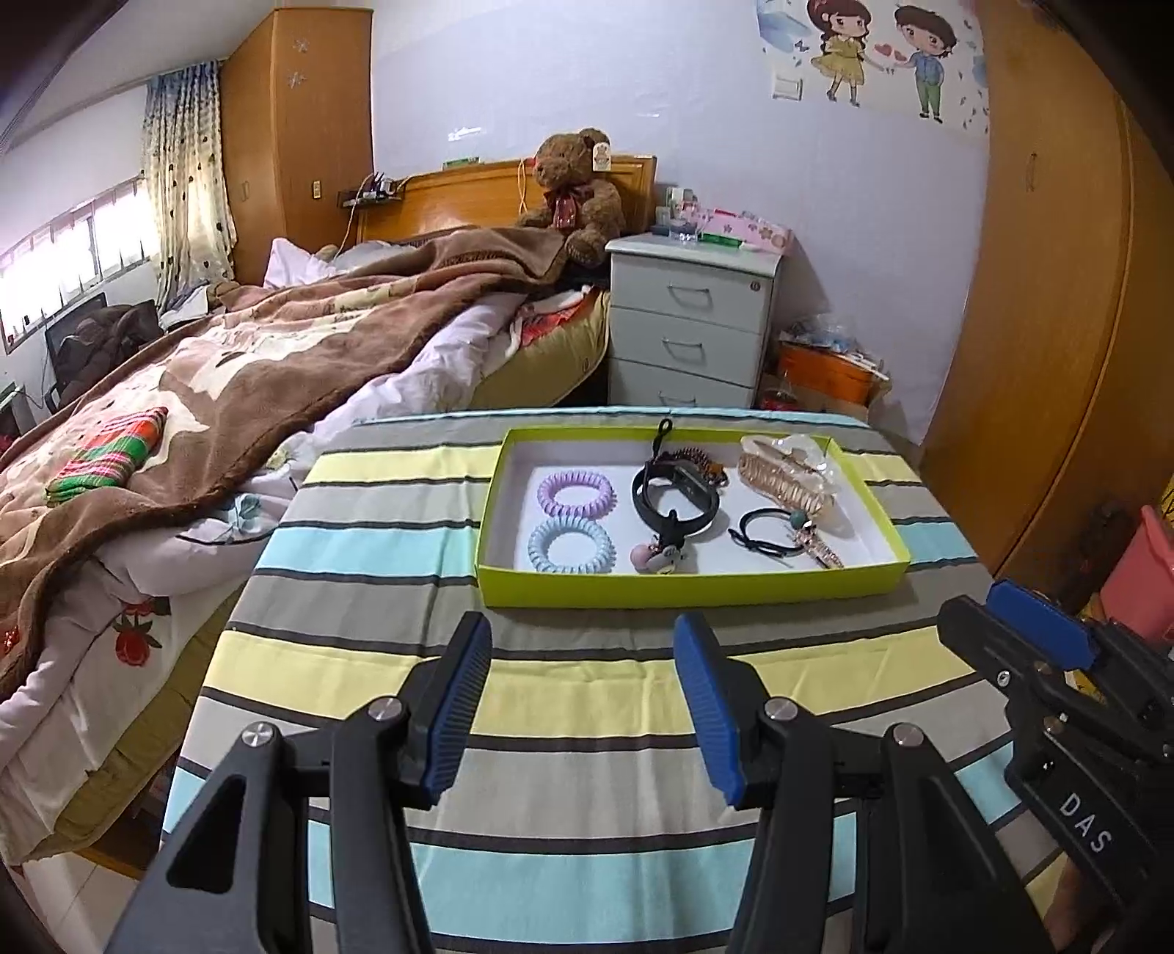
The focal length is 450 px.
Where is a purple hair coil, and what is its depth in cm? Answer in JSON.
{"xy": [569, 478], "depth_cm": 34.4}
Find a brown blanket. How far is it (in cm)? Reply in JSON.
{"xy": [250, 376], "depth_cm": 62.1}
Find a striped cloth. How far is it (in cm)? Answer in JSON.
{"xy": [580, 829], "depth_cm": 16.3}
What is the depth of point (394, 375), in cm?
64.2
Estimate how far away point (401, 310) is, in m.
0.884
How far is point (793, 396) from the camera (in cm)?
111.5
